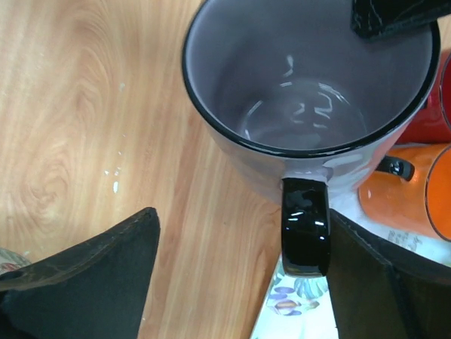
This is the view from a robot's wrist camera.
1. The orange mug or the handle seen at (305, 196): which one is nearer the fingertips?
The handle, it's closer.
